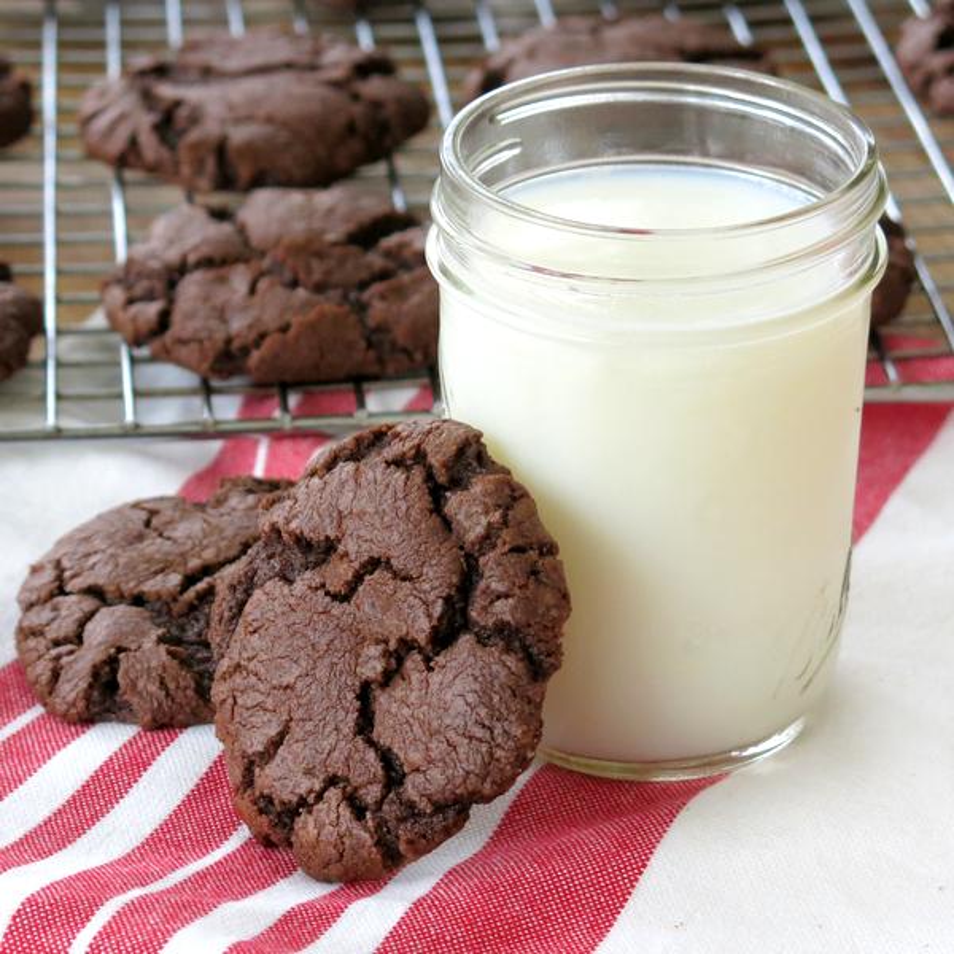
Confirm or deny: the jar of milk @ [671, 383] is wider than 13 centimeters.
Nope

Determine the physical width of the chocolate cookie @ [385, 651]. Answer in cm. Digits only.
6.9

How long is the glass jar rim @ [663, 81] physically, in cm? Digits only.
6.6

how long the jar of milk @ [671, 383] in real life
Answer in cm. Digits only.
10.6

